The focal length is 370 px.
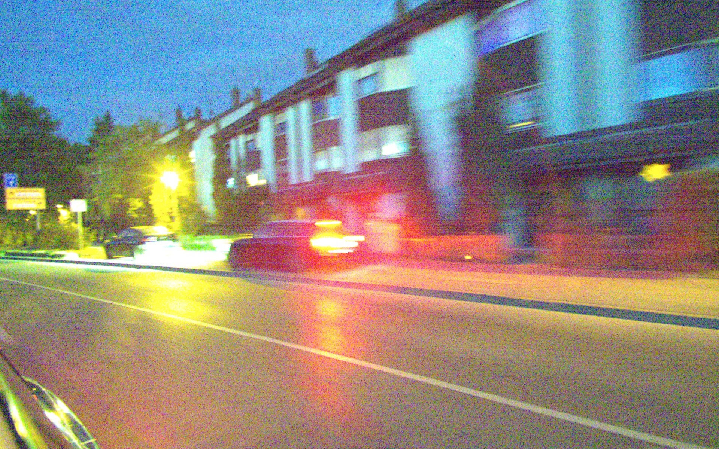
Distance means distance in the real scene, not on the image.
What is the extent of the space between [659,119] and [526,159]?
3.02 metres

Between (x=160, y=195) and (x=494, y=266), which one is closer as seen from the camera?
(x=494, y=266)

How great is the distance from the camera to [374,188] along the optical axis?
14.1m

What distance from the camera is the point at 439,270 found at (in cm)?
966

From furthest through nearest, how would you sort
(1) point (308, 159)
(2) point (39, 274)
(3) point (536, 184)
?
(1) point (308, 159) → (2) point (39, 274) → (3) point (536, 184)

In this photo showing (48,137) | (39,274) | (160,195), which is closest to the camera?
(39,274)

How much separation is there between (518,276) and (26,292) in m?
12.1

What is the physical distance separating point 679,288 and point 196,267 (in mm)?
12977

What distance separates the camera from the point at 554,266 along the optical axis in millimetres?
8855

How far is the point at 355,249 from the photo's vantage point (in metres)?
10.5

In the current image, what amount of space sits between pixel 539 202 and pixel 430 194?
3.71 meters

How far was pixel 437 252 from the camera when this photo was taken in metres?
10.9

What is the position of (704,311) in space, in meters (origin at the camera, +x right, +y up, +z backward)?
(4.82, -1.19, -5.14)

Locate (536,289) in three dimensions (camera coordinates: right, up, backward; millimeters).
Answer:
(3410, -1197, -6964)

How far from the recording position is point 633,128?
30.7 feet

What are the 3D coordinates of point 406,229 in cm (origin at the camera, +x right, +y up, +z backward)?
(157, -19, -1106)

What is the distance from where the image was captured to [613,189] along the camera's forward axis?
1027cm

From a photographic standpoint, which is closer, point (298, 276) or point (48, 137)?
point (298, 276)

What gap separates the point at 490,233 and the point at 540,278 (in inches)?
85.3

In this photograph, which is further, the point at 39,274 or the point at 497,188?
the point at 39,274

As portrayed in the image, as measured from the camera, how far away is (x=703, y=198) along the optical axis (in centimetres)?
683

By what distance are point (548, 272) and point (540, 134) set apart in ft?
14.3

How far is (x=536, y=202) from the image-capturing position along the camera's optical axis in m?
11.7
